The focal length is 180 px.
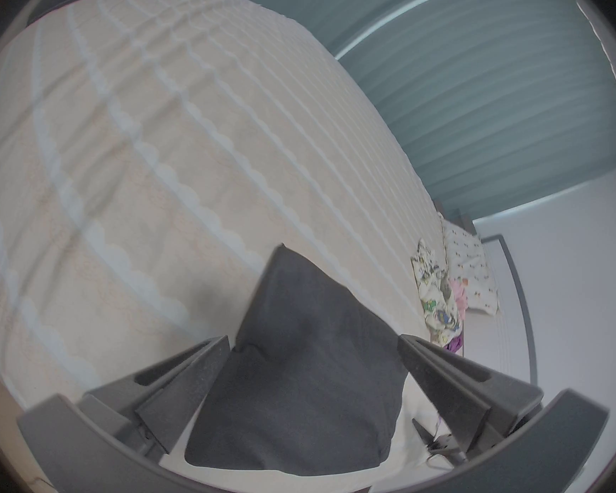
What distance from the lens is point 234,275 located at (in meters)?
0.153

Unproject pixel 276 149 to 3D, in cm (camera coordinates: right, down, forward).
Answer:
(-4.2, -13.0, 23.0)

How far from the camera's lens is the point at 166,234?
12.2 cm

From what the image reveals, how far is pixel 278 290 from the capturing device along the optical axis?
15.8 cm

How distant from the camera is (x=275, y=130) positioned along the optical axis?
239mm

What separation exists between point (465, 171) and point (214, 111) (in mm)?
1751

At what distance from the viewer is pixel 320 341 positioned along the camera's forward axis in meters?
0.171

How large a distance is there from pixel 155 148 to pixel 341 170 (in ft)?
0.963

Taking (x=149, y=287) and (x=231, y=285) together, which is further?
(x=231, y=285)

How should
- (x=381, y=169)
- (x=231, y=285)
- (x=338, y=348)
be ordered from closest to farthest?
1. (x=231, y=285)
2. (x=338, y=348)
3. (x=381, y=169)

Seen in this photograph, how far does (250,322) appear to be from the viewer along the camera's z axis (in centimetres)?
13.2

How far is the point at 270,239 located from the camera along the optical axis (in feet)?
0.619

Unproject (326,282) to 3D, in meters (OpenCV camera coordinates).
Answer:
(0.020, 0.038, 0.195)

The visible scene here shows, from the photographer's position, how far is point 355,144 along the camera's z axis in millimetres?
430

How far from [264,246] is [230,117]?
169 millimetres

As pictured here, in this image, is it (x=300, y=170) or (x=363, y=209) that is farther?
(x=363, y=209)

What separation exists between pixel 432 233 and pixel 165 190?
3.388 ft

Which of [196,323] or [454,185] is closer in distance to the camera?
[196,323]

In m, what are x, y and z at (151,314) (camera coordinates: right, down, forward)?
(-0.109, 0.047, 0.100)

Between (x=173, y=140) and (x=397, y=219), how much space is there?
0.509 meters

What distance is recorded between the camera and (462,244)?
3.355 feet

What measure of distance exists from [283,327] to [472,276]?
47.86 inches

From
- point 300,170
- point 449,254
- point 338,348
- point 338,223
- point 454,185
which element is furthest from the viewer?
point 454,185
